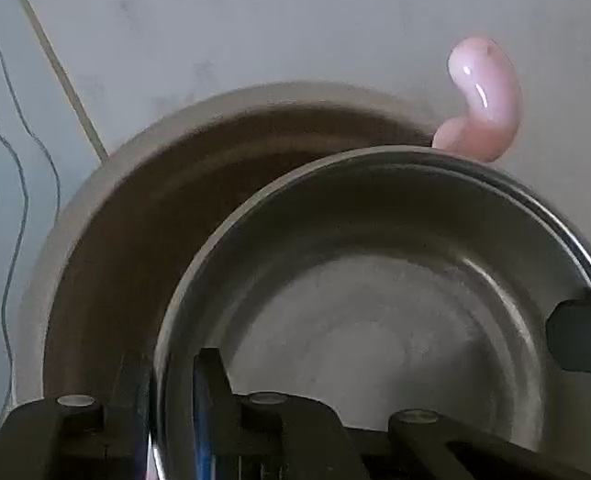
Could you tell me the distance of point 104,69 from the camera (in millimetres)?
283

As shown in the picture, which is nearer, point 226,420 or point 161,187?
point 226,420

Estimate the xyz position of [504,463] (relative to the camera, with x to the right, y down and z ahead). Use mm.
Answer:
(29, 30, 86)

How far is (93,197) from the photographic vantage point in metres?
0.208

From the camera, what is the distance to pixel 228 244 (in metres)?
0.157

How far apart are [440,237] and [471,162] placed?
24 mm

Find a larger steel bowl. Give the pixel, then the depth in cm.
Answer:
[125, 215], 21.4 cm

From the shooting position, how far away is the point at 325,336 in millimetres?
183

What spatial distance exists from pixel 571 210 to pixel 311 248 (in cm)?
17.6

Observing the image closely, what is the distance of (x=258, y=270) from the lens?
0.168 meters

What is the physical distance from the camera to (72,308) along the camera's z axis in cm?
20.3

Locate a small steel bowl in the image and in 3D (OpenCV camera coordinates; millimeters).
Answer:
(391, 316), at (27, 21, 189)

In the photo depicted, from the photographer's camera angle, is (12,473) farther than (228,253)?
No

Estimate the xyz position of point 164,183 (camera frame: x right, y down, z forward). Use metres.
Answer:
(-0.042, -0.019, 0.220)

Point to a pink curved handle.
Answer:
(483,95)

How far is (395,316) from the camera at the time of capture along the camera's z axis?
189mm

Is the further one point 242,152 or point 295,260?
point 242,152

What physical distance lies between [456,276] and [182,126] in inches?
3.95

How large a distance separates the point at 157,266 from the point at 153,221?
0.015 metres

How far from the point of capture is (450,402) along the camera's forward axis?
18.8cm
